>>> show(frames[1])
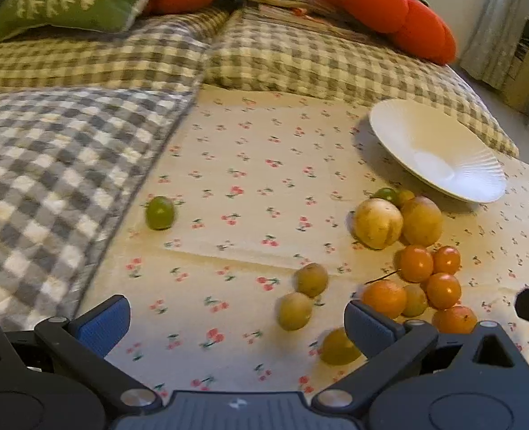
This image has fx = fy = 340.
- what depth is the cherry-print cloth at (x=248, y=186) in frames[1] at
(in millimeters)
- roughly 347 mm
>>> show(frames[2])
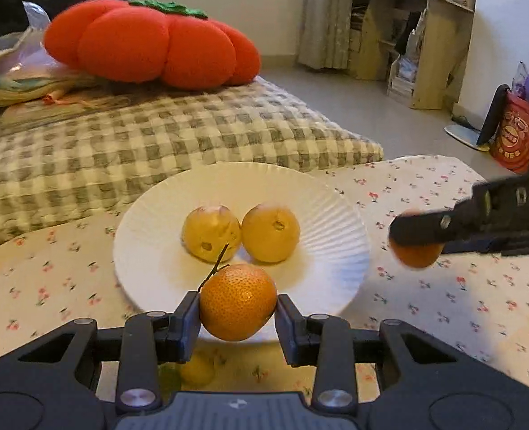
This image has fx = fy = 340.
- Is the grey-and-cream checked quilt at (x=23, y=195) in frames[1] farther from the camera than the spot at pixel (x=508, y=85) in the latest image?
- no
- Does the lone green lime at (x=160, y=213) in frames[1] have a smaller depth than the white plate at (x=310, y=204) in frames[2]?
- yes
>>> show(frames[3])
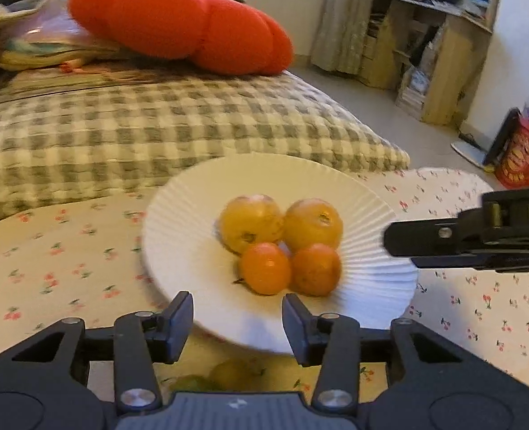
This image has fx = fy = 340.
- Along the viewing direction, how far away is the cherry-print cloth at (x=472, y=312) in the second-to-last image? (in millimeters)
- roughly 271 mm
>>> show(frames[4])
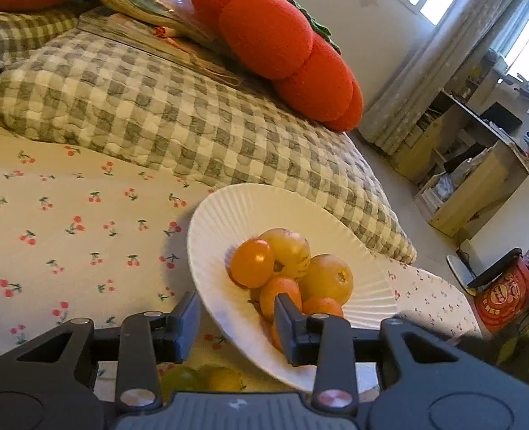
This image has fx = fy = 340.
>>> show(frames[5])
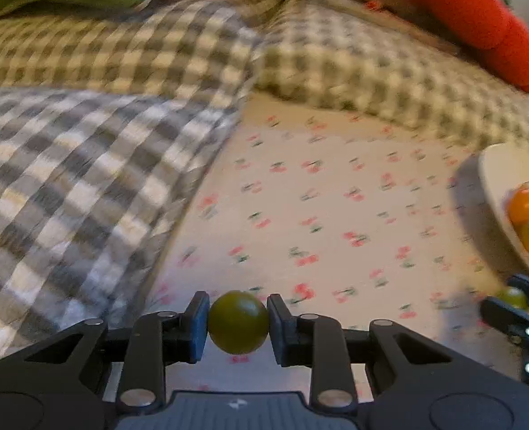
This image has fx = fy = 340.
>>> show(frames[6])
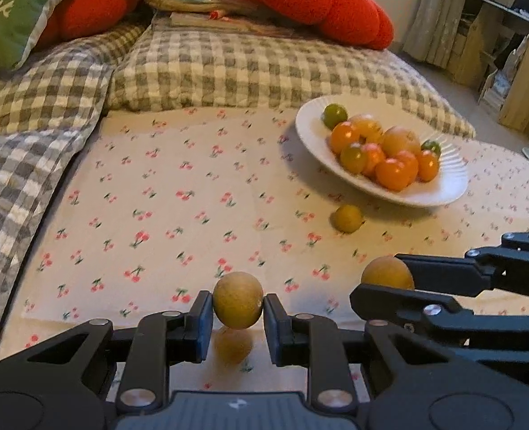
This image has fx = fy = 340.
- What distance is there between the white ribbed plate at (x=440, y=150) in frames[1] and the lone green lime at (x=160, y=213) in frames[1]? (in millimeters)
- roughly 399 mm
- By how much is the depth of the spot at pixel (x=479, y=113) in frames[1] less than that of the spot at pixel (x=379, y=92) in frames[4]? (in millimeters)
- 1808 mm
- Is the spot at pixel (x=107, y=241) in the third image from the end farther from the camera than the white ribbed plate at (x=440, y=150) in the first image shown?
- no
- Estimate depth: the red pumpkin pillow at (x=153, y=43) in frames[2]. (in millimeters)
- roughly 385 mm
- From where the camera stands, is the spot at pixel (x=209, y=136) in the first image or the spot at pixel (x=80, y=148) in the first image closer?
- the spot at pixel (x=80, y=148) in the first image
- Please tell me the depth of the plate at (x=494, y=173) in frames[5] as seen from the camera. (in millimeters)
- roughly 280 mm
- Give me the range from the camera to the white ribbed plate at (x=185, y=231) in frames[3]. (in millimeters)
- roughly 252 mm
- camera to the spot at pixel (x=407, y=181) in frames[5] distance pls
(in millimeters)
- roughly 296 mm
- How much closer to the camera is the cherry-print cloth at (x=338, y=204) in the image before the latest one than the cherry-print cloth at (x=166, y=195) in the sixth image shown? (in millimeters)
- 50 mm
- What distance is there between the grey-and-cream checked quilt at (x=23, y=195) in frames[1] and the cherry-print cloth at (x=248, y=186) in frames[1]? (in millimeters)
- roughly 218 mm
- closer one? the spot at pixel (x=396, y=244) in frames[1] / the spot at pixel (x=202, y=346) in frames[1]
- the spot at pixel (x=202, y=346) in frames[1]
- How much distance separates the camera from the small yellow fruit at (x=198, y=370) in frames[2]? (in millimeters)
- roughly 201 mm
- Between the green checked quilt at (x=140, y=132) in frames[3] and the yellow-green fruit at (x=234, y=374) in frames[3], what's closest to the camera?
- the yellow-green fruit
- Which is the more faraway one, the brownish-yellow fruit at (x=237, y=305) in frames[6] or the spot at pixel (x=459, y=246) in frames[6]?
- the spot at pixel (x=459, y=246) in frames[6]
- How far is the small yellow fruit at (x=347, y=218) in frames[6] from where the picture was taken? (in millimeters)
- roughly 299 mm
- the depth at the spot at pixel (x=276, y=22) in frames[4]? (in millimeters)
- roughly 381 mm
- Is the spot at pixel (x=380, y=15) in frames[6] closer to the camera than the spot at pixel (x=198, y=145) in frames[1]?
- no
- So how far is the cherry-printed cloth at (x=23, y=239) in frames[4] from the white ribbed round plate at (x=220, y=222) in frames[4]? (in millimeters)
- roughly 159 mm
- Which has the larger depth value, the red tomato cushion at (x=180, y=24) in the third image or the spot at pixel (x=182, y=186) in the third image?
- the red tomato cushion at (x=180, y=24) in the third image
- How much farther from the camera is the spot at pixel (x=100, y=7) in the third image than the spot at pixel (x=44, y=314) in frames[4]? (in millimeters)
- 161 mm
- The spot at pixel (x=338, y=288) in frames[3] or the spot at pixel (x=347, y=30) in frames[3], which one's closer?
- the spot at pixel (x=338, y=288) in frames[3]
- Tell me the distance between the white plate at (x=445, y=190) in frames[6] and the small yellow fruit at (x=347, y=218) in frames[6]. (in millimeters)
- roughly 129 mm
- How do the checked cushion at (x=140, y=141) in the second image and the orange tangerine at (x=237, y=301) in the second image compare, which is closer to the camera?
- the orange tangerine
